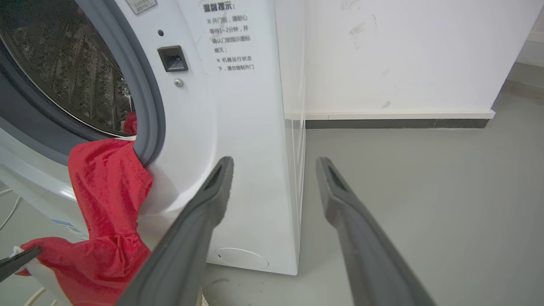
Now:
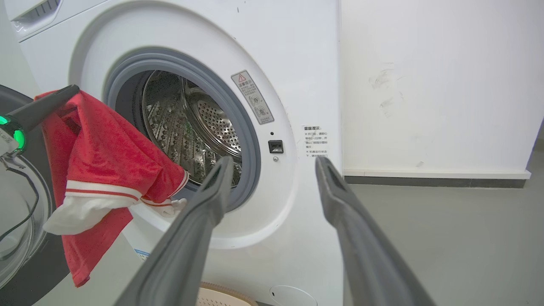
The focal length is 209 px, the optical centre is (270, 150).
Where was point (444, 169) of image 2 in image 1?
[411, 109]
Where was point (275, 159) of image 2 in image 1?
[178, 82]
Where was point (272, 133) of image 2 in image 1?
[160, 33]
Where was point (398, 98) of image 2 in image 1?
[370, 23]
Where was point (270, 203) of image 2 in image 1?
[191, 154]
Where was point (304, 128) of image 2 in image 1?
[204, 8]
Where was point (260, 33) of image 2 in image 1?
out of view
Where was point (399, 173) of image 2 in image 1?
[364, 115]
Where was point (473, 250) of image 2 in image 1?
[433, 191]
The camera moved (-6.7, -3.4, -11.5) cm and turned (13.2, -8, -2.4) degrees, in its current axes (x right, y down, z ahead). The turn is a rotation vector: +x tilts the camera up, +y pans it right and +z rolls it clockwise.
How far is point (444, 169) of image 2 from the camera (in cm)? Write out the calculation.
Match in image 1: (411, 109)
Lens distortion: too large to triangulate
Depth ~ 81.3 cm
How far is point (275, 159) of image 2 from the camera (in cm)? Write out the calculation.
Match in image 1: (178, 82)
Lens distortion: small
With the camera's turn undone = (178, 82) rotated by (-13.2, 8, 2.4) degrees = (216, 132)
Disparity in x = 216 - 275 = -59 px
Pixels from centre = 216 - 270 = -54 px
Depth = (focal length * move right - pixels from centre * move ahead) / disparity = (209 * (-6.7) - (-54) * (-11.5)) / (-59) = (-1400.3 - 621) / (-59) = -2021.3 / (-59) = 34.3 cm
